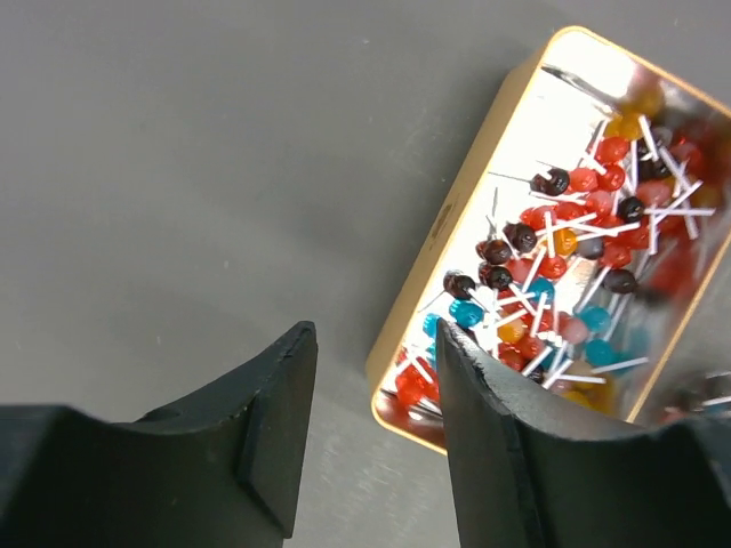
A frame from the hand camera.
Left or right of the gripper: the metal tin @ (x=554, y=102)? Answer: right
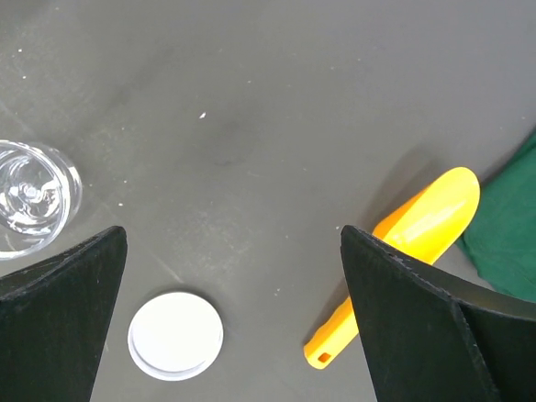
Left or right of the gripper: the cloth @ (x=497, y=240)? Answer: right
